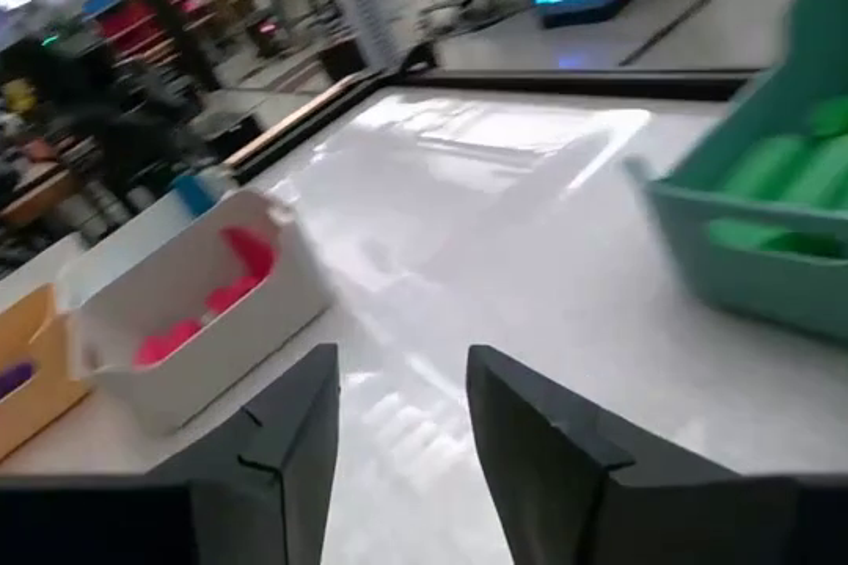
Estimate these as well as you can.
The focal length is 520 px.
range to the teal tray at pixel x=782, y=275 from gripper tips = 20 centimetres.
